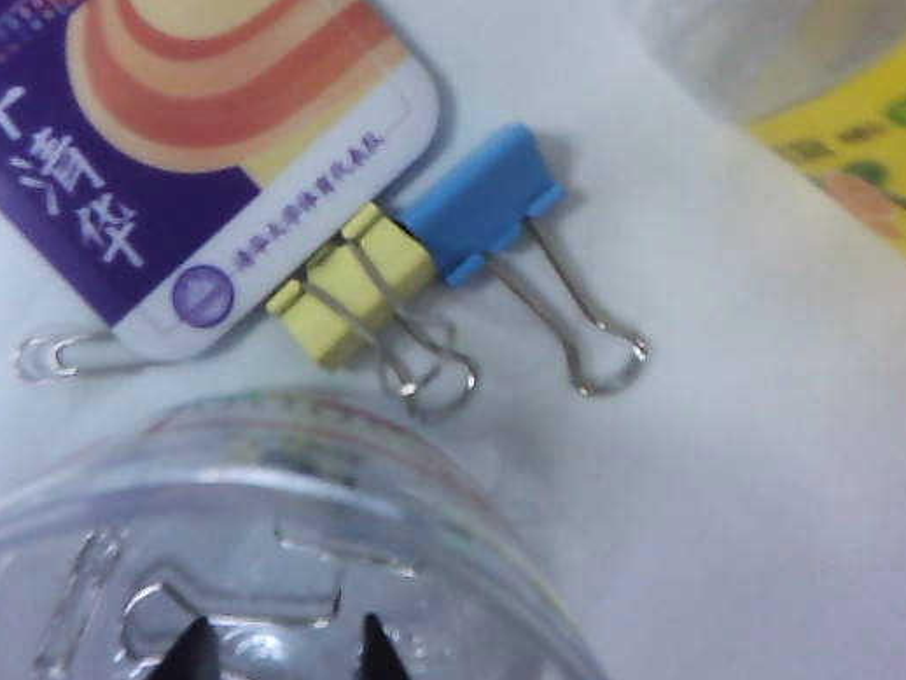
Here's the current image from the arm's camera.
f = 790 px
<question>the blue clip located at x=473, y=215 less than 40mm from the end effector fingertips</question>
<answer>nope</answer>
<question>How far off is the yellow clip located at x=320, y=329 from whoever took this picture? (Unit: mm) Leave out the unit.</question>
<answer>134</answer>
